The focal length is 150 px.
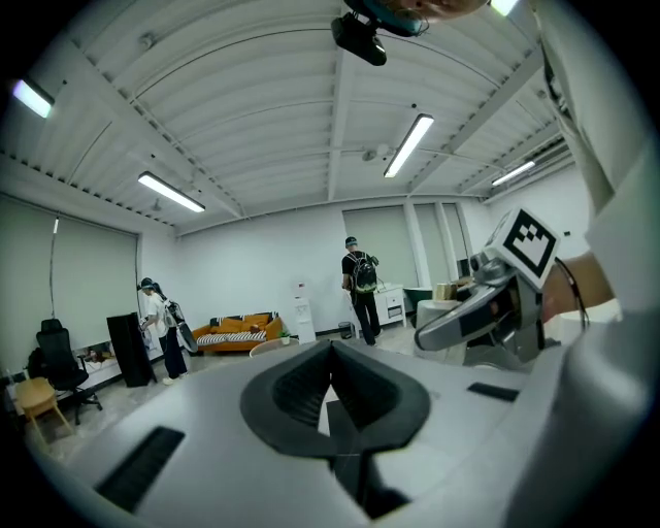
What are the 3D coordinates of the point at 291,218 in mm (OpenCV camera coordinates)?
(-882, -1036, 3375)

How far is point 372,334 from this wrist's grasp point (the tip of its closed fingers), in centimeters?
268.8

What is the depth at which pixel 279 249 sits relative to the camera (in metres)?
3.308

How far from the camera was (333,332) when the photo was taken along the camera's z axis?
3.217m

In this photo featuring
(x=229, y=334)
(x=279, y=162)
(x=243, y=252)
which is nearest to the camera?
(x=279, y=162)

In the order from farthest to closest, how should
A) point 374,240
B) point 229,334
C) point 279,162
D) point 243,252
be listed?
point 374,240 → point 243,252 → point 229,334 → point 279,162

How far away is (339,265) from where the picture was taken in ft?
10.964

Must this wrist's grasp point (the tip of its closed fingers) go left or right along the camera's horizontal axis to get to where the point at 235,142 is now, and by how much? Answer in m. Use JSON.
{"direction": "left", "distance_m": 1.192}

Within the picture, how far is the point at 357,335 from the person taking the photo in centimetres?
281.4

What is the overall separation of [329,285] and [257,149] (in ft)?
8.961

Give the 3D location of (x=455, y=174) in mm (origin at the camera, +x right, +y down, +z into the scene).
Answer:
(3059, -2193, 2902)

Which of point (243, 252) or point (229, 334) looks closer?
point (229, 334)

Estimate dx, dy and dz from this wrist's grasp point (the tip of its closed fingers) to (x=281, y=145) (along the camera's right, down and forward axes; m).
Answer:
(-0.671, -1.640, 1.634)

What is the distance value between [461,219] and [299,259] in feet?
16.079

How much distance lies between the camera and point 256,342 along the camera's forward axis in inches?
96.09

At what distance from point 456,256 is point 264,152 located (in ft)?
17.065

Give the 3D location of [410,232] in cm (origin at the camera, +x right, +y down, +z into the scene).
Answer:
(204.5, -80.1, 366.5)

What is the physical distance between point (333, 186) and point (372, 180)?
0.976 meters

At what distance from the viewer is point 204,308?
308.9 cm

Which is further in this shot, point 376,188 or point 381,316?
point 376,188

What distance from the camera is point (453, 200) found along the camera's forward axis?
378.5 cm

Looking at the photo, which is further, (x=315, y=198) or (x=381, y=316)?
(x=315, y=198)

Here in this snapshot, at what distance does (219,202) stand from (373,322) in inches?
136.28

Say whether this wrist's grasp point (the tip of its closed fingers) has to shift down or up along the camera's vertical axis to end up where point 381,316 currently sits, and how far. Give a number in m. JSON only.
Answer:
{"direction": "down", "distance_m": 0.947}

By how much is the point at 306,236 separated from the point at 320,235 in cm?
29.5

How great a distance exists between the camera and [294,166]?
2.231 metres

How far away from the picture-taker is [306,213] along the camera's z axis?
3.402 meters
